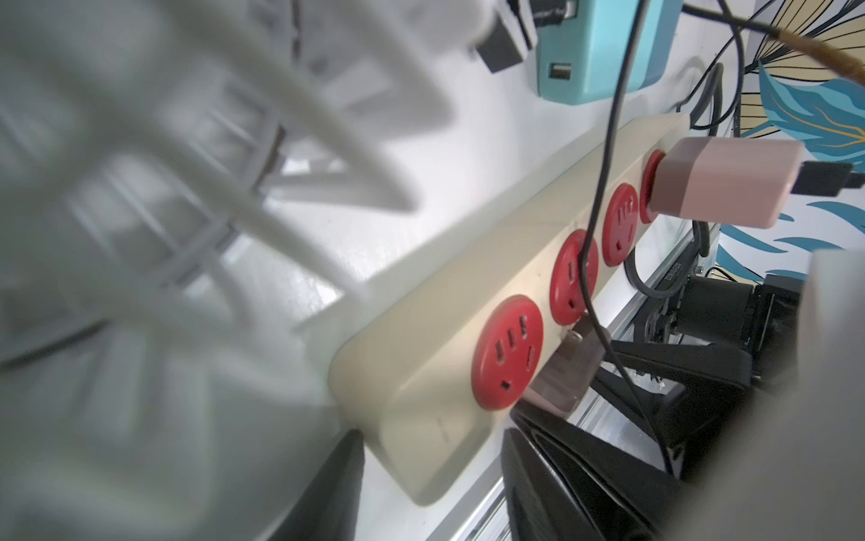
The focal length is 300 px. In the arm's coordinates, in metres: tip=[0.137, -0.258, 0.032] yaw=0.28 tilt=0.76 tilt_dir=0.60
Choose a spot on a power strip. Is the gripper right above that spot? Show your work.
Power strip: pixel (454, 352)
Going straight down, the gripper lands at: (432, 440)
Gap right in the image ≈ 0.004 m
Gap up in the image ≈ 0.029 m
Image right, in the arm's axes = (cos(yaw), sin(yaw)) = (cos(0.28), sin(0.28)) = (0.961, 0.276)
Image up, in the arm's axes = (-sin(yaw), cos(yaw)) = (-0.276, 0.961)
Move = gap right * image right + gap up * image up = 0.004 * (0.961, 0.276) + 0.029 * (-0.276, 0.961) = (-0.004, 0.029) m
New position = tip + move = (0.137, -0.258) + (-0.004, 0.029) = (0.133, -0.229) m
Distance to move = sqrt((-0.004)^2 + 0.029^2) = 0.029 m
Lined up (within 0.02 m)? 0.029 >= 0.02, so no
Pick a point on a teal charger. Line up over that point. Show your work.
Teal charger: pixel (581, 48)
Going straight down, the gripper lands at: (432, 440)
Gap right in the image ≈ 0.070 m
Gap up in the image ≈ 0.117 m
Image right, in the arm's axes = (cos(yaw), sin(yaw)) = (cos(0.28), sin(0.28)) = (0.961, 0.276)
Image up, in the arm's axes = (-sin(yaw), cos(yaw)) = (-0.276, 0.961)
Move = gap right * image right + gap up * image up = 0.070 * (0.961, 0.276) + 0.117 * (-0.276, 0.961) = (0.035, 0.132) m
New position = tip + move = (0.137, -0.258) + (0.035, 0.132) = (0.172, -0.126) m
Distance to move = sqrt(0.035^2 + 0.132^2) = 0.137 m
Lined up before moving (within 0.02 m)? 0.137 >= 0.02, so no
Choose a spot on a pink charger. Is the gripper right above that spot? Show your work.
Pink charger: pixel (722, 179)
Going straight down, the gripper lands at: (432, 440)
Gap right in the image ≈ 0.135 m
Gap up in the image ≈ 0.075 m
Image right, in the arm's axes = (cos(yaw), sin(yaw)) = (cos(0.28), sin(0.28)) = (0.961, 0.276)
Image up, in the arm's axes = (-sin(yaw), cos(yaw)) = (-0.276, 0.961)
Move = gap right * image right + gap up * image up = 0.135 * (0.961, 0.276) + 0.075 * (-0.276, 0.961) = (0.109, 0.109) m
New position = tip + move = (0.137, -0.258) + (0.109, 0.109) = (0.246, -0.149) m
Distance to move = sqrt(0.109^2 + 0.109^2) = 0.154 m
Lined up (within 0.02 m)? 0.154 >= 0.02, so no
